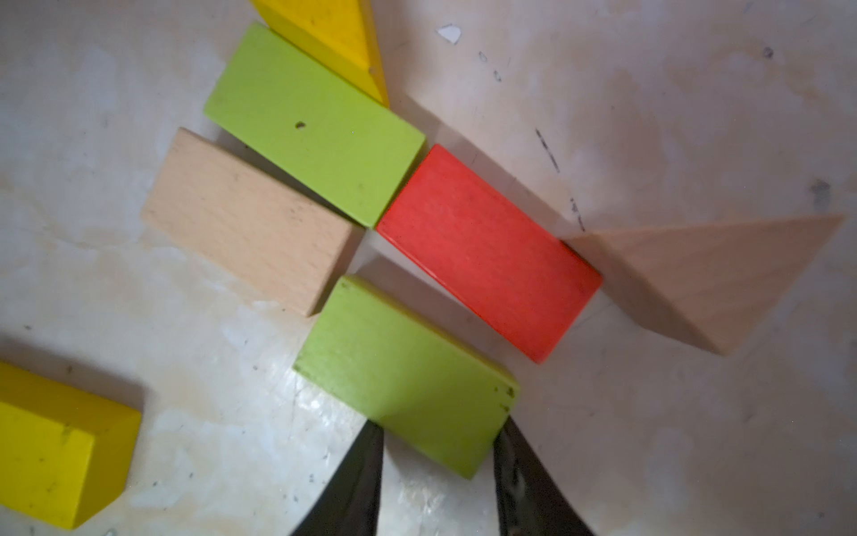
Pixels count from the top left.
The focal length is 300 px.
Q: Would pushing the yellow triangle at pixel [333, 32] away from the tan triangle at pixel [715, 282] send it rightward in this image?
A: No
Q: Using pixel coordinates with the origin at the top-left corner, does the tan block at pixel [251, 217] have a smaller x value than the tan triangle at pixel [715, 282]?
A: Yes
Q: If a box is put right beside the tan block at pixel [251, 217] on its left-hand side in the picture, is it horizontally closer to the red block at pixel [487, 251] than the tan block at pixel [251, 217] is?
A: No
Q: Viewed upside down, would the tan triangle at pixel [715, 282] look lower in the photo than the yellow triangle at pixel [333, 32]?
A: No
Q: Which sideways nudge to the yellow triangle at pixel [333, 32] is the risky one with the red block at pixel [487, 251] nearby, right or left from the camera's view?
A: Right
